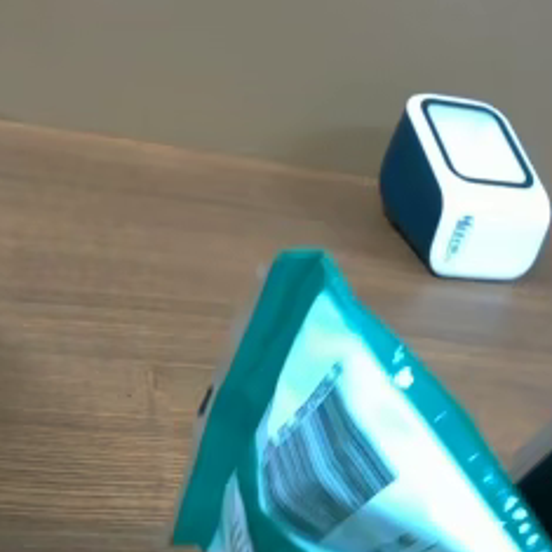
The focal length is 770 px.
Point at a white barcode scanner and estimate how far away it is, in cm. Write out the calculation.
Position in the image: (459, 182)
Opposite edges: (381, 186), (541, 186)
Span in the image = 541 - 381 = 160 px
Physical span ≈ 11.1 cm
Distance from the camera = focal length × physical span / span in the image = 770 × 11.1 / 160 = 53.4 cm
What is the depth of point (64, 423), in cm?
34.5
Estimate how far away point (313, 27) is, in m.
0.571
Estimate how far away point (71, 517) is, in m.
0.304
